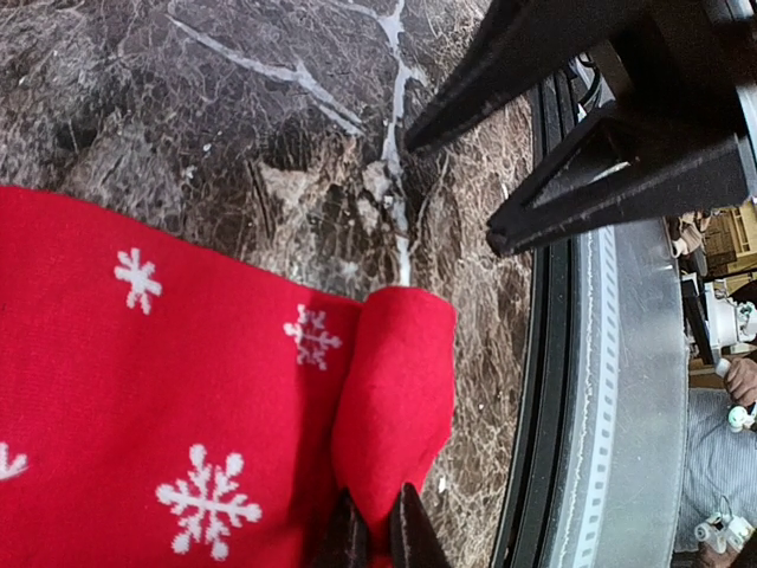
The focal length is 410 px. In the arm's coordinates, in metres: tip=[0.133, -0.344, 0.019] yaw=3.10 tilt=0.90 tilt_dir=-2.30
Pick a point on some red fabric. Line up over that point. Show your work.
Red fabric: pixel (135, 393)
Spot straight below the gripper: (342, 486)
Offset right in the image ≈ -0.055 m
Offset up in the image ≈ 0.026 m
Image right, in the arm's axes = (cos(yaw), sin(yaw)) = (cos(3.10), sin(3.10)) = (-0.999, 0.042)
Image up, in the arm's axes = (-sin(yaw), cos(yaw)) = (-0.042, -0.999)
Move = offset right * image right + offset up * image up = -0.055 * (-0.999, 0.042) + 0.026 * (-0.042, -0.999) = (0.054, -0.028) m
Target = tip + move = (0.133, -0.344) + (0.054, -0.028) = (0.187, -0.372) m
Distance to move = sqrt(0.054^2 + (-0.028)^2) = 0.061 m
Lined up already (within 0.02 m)? 0.061 >= 0.02, so no
